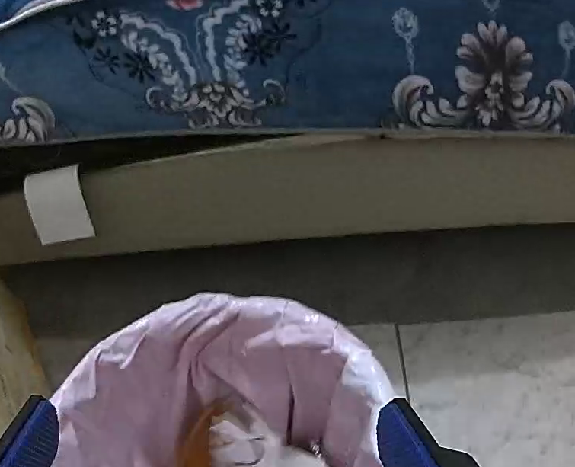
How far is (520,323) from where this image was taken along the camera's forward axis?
0.679 meters

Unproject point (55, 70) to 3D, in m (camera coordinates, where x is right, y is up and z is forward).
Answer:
(-0.229, 0.173, 0.419)

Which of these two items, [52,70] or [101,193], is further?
[101,193]

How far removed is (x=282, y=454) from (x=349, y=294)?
359 mm

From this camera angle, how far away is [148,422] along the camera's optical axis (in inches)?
15.83

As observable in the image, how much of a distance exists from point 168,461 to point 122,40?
0.427m

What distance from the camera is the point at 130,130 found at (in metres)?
0.485

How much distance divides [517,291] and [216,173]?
529mm

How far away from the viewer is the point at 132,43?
0.413m

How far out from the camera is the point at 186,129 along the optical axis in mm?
493

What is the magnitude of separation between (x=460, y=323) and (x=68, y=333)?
635 mm

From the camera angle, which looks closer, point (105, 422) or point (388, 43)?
point (105, 422)

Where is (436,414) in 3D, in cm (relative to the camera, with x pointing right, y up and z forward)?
(20.8, -23.7, 58.1)

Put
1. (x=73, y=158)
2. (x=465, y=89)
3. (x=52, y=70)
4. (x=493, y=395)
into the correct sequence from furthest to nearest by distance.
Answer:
(x=493, y=395)
(x=73, y=158)
(x=465, y=89)
(x=52, y=70)

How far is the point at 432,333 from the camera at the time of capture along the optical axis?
680mm

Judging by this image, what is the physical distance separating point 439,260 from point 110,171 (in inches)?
21.59

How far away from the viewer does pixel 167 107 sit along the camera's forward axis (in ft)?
1.528

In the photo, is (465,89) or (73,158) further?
(73,158)

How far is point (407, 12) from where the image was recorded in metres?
0.406

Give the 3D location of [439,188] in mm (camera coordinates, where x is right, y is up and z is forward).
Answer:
(199, 61, 594)

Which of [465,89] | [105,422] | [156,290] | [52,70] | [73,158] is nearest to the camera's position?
[105,422]

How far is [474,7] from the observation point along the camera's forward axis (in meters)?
0.400

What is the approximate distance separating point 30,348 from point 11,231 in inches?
6.88
